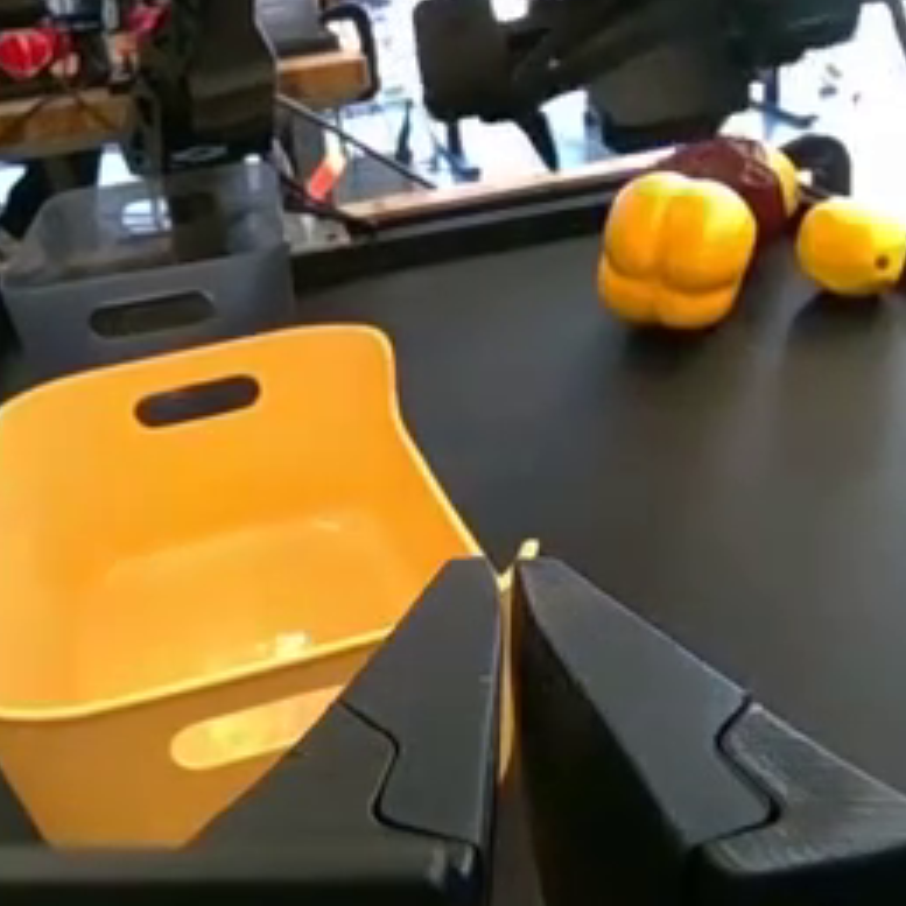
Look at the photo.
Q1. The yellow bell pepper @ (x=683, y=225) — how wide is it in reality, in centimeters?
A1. 7.1 cm

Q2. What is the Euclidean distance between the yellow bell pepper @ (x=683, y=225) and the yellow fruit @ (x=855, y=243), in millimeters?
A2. 94 mm

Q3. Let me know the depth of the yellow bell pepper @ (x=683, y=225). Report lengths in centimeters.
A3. 55.2 cm

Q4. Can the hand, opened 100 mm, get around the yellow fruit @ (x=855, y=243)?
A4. yes

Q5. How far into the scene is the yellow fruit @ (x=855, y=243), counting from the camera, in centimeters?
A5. 57.2 cm

